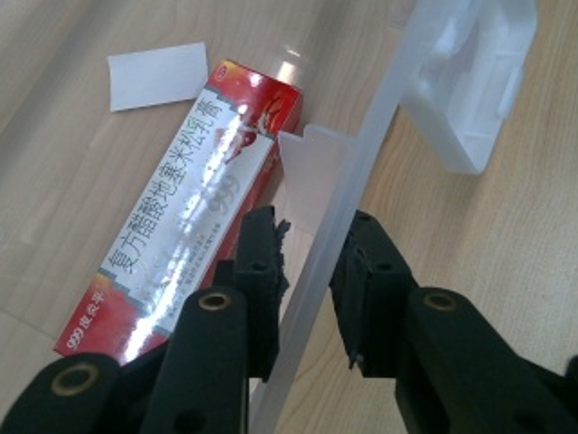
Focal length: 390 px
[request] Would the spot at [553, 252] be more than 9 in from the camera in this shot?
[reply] No
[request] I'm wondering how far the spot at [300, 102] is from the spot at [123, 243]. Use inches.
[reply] 4.0
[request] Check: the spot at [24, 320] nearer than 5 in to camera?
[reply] No
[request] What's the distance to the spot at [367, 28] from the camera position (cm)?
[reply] 21.2
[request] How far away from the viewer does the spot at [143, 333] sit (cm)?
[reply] 14.9
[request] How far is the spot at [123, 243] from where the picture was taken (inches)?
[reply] 6.3
